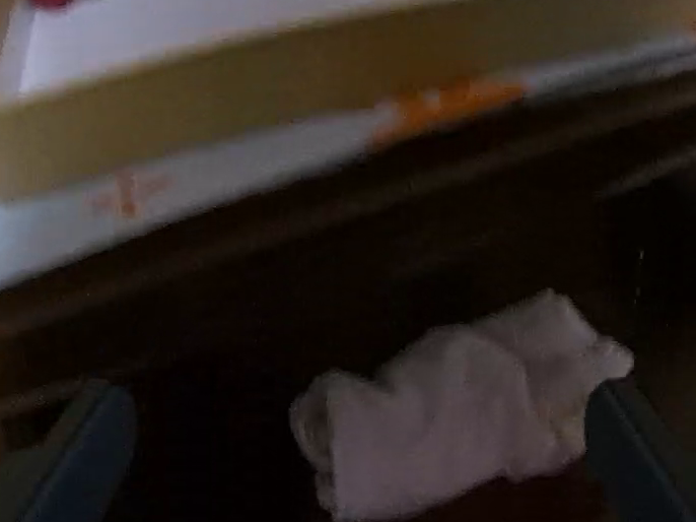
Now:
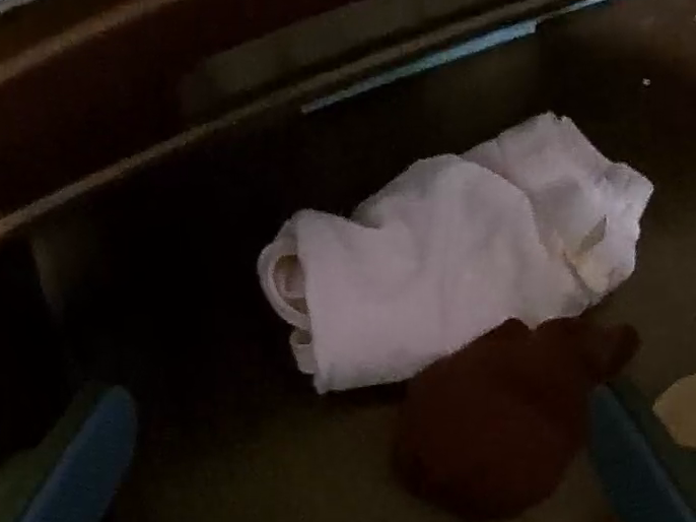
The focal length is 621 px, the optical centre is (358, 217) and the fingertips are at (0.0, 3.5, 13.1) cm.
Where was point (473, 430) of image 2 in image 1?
out of view
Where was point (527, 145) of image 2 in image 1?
[526, 320]
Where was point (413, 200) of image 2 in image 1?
[425, 365]
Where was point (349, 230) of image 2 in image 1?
[370, 389]
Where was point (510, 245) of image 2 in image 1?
[506, 408]
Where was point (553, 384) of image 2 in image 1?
out of view
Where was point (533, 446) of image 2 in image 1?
out of view
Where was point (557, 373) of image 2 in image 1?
[538, 518]
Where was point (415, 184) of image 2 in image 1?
[428, 351]
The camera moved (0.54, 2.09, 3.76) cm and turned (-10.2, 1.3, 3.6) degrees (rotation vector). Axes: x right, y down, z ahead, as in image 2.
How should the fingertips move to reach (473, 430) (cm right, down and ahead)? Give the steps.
Same point in image 1: out of view, so can't triangulate
Estimated depth ~ 18.2 cm
Right of the camera ~ 3.6 cm
Down from the camera ~ 6.6 cm
Offset = (right, down, depth) - fingertips = (3.6, 6.6, 18.2) - (0.0, 3.5, 13.1) = (3.6, 3.1, 5.1) cm
Would closing now pinch that exact spot? no
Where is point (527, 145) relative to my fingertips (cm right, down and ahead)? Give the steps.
Same point in image 1: (526, 320)
Lens distortion: too large to triangulate
Estimated depth ~ 23.0 cm
Right of the camera ~ 6.5 cm
Down from the camera ~ -2.7 cm
Offset = (right, down, depth) - fingertips = (6.5, -2.7, 23.0) - (0.0, 3.5, 13.1) = (6.5, -6.2, 9.9) cm
Would closing now pinch that exact spot? no
